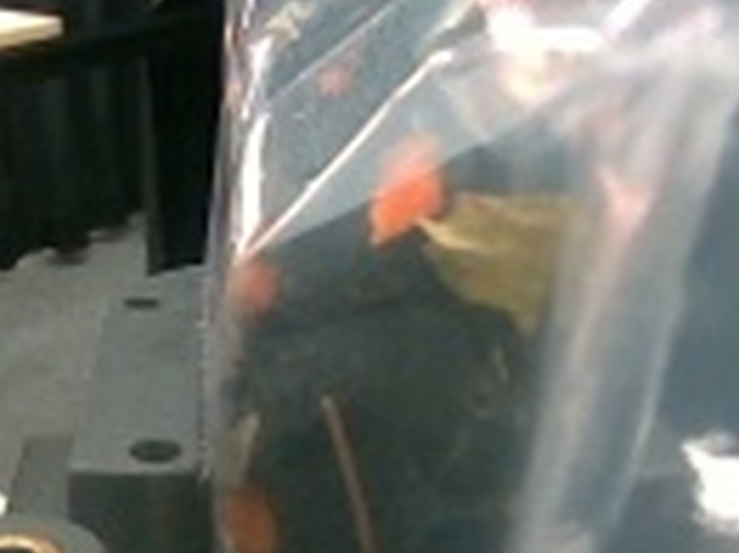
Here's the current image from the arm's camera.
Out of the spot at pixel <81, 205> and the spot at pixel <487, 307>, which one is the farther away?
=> the spot at pixel <81, 205>
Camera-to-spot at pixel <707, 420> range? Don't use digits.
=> sixty-three millimetres
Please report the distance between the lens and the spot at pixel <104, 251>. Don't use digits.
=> two thousand eight hundred forty-six millimetres
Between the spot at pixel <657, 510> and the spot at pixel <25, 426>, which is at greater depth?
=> the spot at pixel <25, 426>
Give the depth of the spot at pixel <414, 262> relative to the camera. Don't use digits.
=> seventy-one millimetres
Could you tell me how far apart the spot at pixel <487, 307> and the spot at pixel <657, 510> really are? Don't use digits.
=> fourteen millimetres
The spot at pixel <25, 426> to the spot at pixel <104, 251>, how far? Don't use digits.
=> eight hundred seventy millimetres
